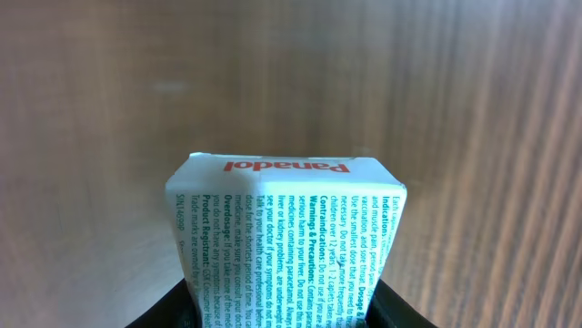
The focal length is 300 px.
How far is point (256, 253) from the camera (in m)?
0.063
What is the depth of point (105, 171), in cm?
9.7
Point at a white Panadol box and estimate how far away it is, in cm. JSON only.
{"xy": [285, 220], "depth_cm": 6.1}
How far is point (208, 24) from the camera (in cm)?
8.5
